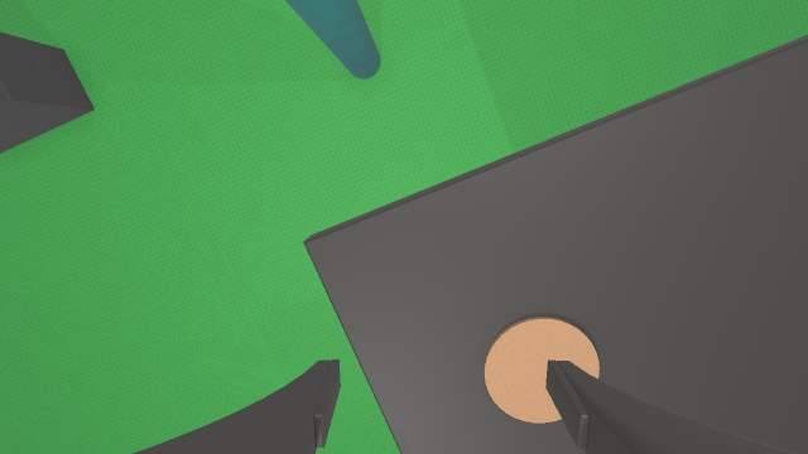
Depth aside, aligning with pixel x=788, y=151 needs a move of 25.5 cm to the right and 5.7 cm up.
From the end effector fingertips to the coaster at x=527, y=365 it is 22.3 cm.
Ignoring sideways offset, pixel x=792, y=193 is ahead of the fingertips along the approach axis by 18.5 cm.
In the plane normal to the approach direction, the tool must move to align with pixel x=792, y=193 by 26.2 cm to the right and 2.8 cm up.
